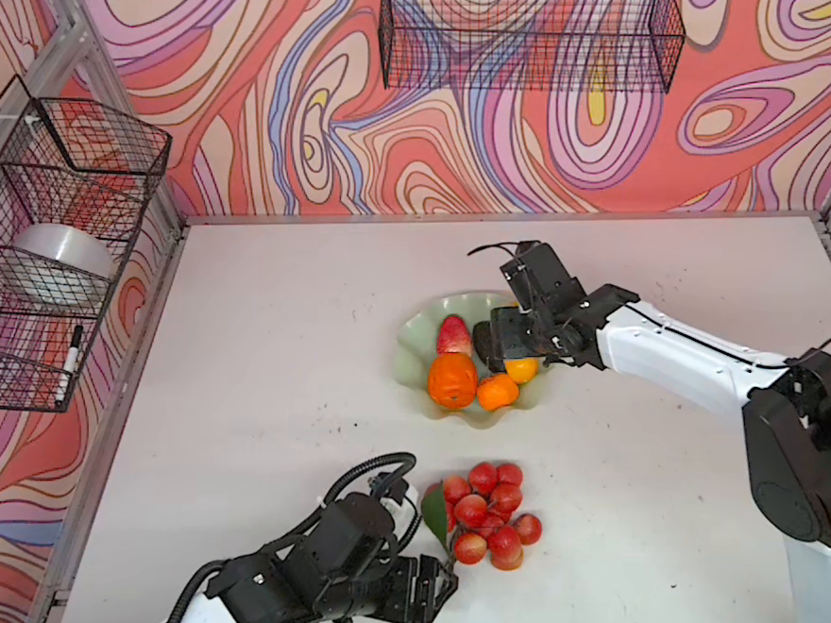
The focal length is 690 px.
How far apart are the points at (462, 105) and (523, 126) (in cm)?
11.0
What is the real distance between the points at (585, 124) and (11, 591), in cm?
102.1
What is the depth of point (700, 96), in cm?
111.2
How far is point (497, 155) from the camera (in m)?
1.182
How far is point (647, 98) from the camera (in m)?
1.113
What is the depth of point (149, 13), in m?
0.981
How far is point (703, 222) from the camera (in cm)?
127.1
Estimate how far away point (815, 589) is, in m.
0.602
